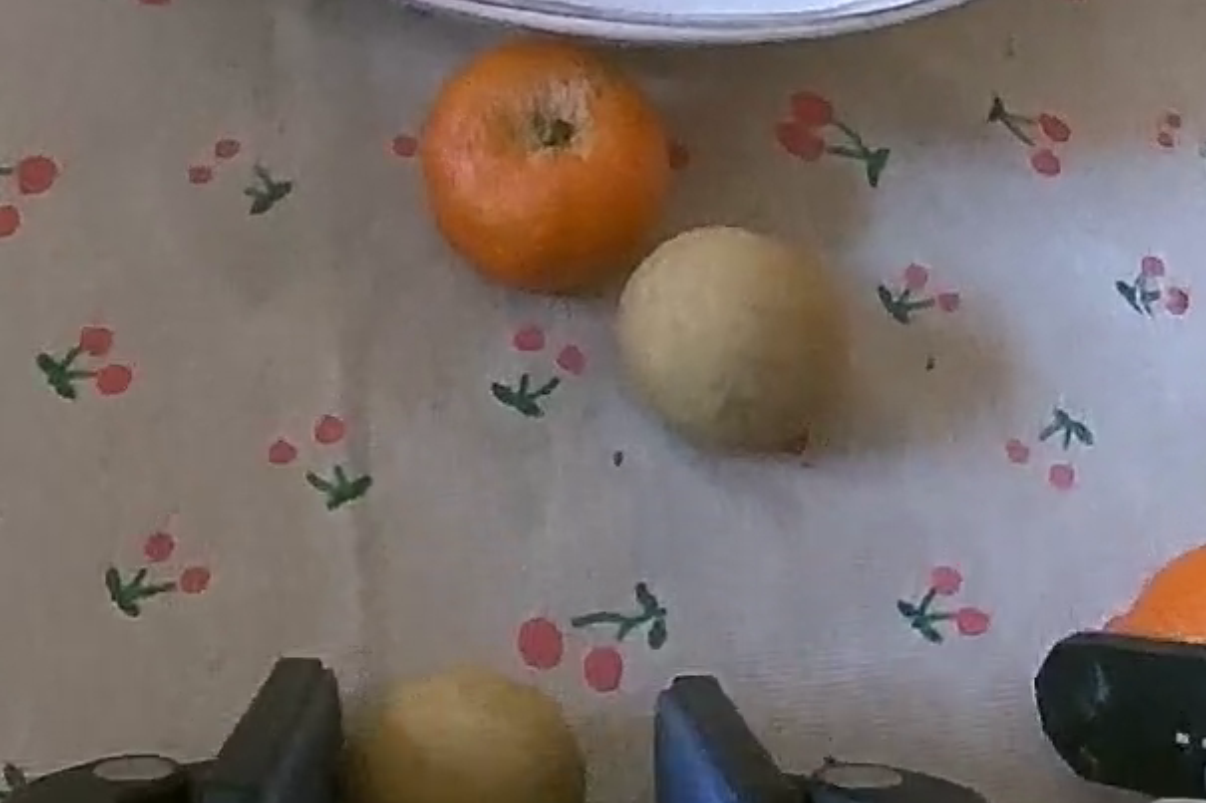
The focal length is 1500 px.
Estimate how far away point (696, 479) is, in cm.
19.5
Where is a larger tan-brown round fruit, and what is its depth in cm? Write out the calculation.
Pixel: (730, 339)
Opposite edges: (616, 341), (848, 341)
Span in the image = 848 - 616 = 232 px
Real span ≈ 3.0 cm
Distance = focal length · real span / span in the image = 1500 · 3.0 / 232 = 19.4 cm
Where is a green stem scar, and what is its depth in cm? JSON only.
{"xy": [551, 136], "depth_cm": 19.2}
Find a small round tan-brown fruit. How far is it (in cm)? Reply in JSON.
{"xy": [467, 792], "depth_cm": 14.2}
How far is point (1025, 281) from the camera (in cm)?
21.8
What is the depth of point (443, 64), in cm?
22.2
